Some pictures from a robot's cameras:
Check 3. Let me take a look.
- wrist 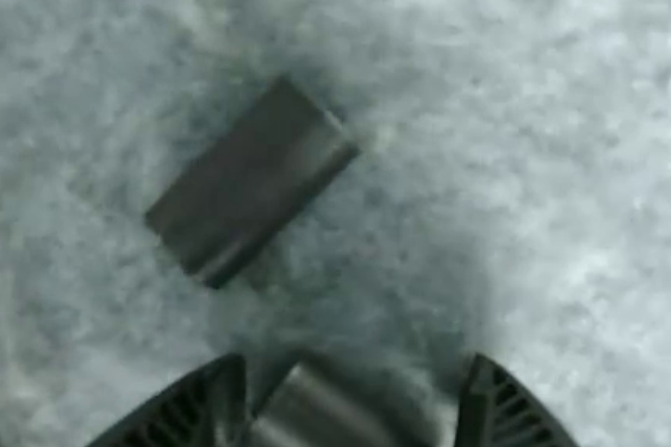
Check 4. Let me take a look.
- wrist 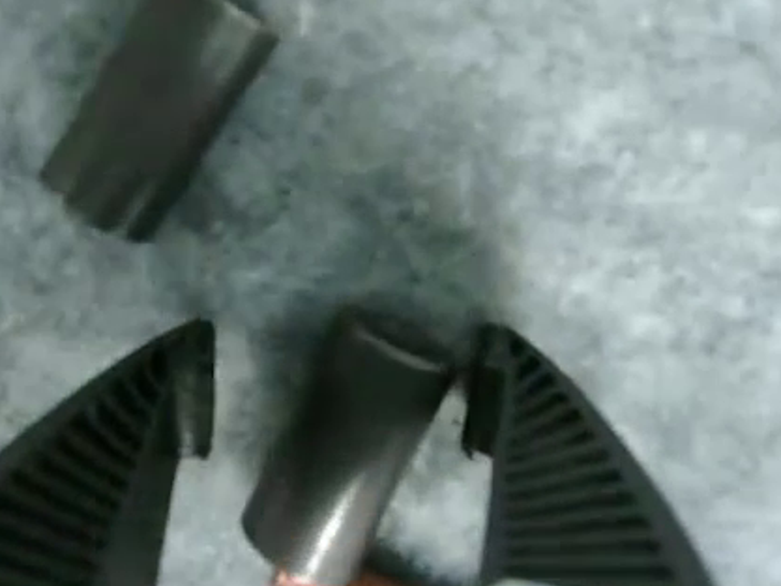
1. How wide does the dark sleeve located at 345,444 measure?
1.6 centimetres
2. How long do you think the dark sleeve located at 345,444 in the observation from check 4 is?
3.5 centimetres
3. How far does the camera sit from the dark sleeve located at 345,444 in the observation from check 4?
10.7 centimetres
